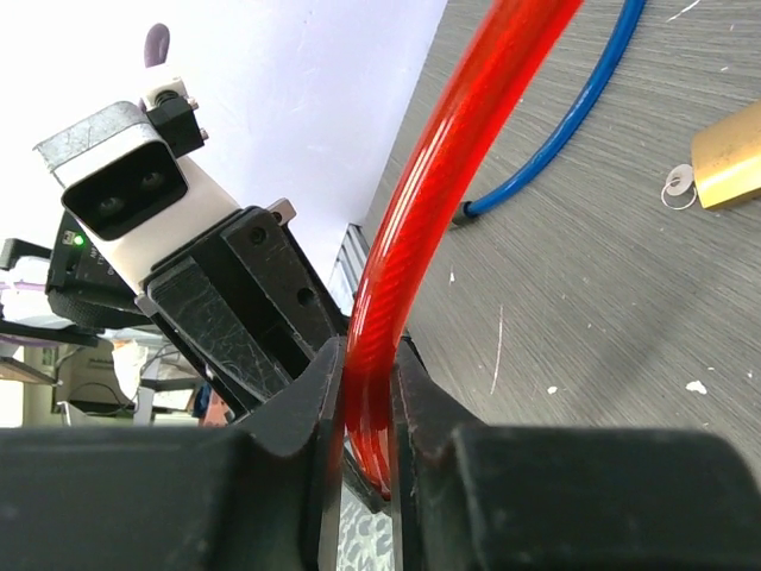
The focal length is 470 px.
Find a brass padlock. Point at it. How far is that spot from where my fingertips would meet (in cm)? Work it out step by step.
Where the fingertips would meet: at (367, 347), depth ≈ 14.9 cm
Brass padlock: at (731, 161), depth ≈ 23.9 cm
Ahead = object depth − fingertip depth = 23.9 − 14.9 = 9.0 cm
Right of the fingertips ≈ 18.7 cm
Down from the fingertips ≈ -8.5 cm
Straight-line distance = √(ahead² + right² + down²) = √(9.0² + 18.7² + (-8.5)²) = 22.4 cm
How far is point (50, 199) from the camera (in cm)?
72.7
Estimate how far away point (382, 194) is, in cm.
74.9
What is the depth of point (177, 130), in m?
0.182
